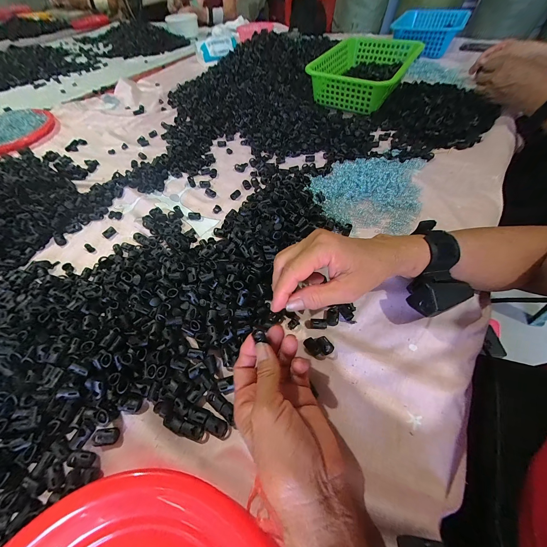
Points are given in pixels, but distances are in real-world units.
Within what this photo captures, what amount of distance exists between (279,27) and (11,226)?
4.132 feet

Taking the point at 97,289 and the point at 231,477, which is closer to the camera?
the point at 231,477

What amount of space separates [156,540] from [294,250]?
27.0 centimetres

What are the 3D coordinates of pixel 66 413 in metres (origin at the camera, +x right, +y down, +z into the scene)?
(-0.202, 0.136, 0.227)

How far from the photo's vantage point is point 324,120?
1.617 feet

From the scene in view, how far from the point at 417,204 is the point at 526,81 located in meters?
0.34

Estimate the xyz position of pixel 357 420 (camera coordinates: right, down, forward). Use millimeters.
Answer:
(81, 142, 225)

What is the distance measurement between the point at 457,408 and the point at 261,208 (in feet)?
1.09

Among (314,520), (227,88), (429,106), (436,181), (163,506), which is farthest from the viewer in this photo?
(227,88)

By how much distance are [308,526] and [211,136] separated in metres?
0.64

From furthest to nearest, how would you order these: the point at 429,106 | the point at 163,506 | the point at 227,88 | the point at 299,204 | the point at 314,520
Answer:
1. the point at 227,88
2. the point at 429,106
3. the point at 299,204
4. the point at 163,506
5. the point at 314,520

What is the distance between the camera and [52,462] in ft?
0.69

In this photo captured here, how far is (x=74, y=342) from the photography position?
0.876 feet

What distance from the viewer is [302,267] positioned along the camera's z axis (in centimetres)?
22.1

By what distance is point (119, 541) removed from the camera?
0.19 m

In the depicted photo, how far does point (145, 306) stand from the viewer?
0.942 ft

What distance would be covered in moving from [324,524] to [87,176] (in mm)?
665

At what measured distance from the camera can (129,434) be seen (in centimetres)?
22.6

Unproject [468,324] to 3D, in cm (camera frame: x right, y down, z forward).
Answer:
(22.6, 5.9, 27.0)

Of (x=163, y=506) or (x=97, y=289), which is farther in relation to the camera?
(x=97, y=289)

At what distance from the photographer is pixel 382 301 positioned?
0.30 m

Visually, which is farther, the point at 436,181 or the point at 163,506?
the point at 436,181

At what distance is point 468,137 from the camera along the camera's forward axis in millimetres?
468
